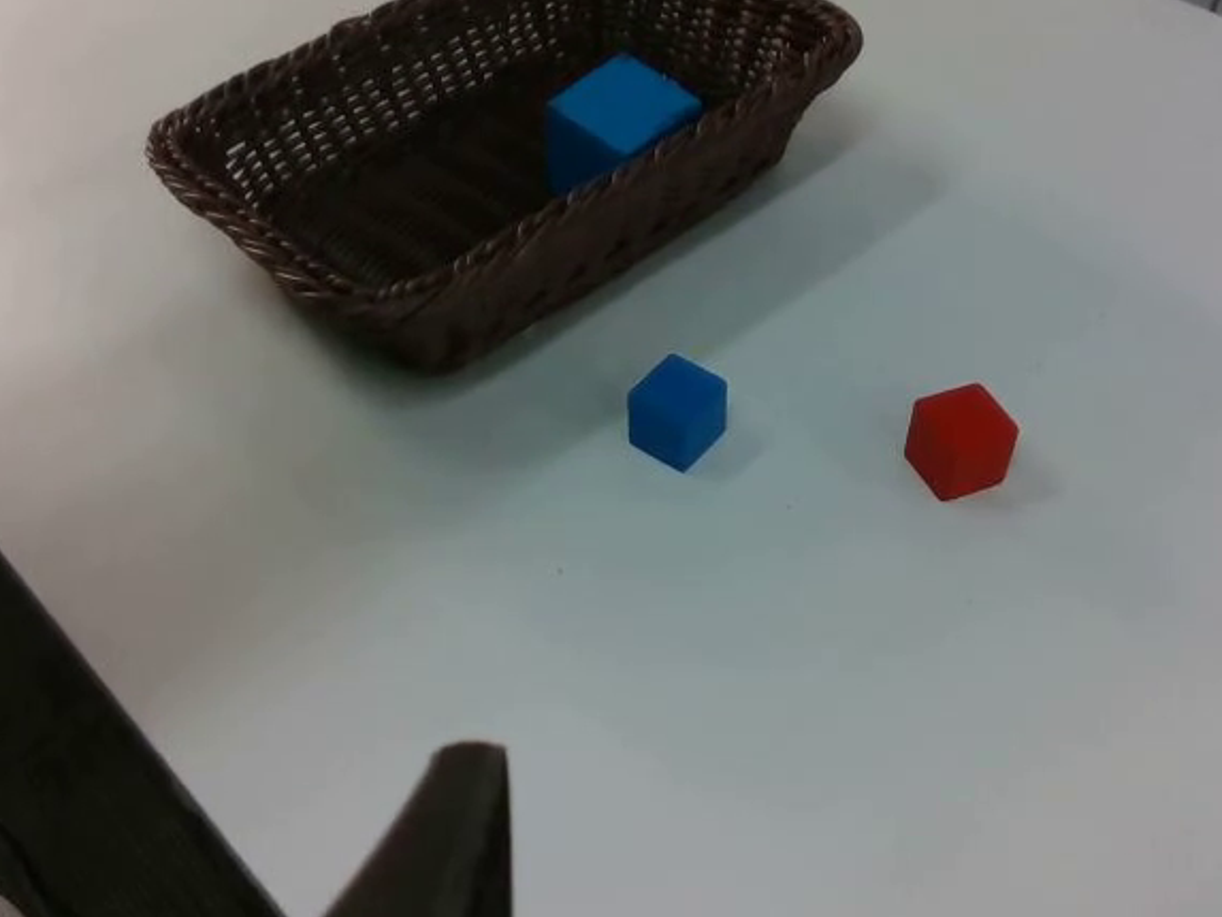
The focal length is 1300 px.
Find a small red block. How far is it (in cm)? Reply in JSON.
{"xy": [960, 438], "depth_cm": 48.2}
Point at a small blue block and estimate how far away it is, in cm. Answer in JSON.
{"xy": [677, 406], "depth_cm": 50.1}
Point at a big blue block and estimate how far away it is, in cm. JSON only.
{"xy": [619, 107], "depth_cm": 57.0}
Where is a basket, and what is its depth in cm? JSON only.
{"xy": [374, 161], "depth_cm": 64.2}
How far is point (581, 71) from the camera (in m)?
0.691
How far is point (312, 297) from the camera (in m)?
0.493
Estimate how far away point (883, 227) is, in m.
0.610
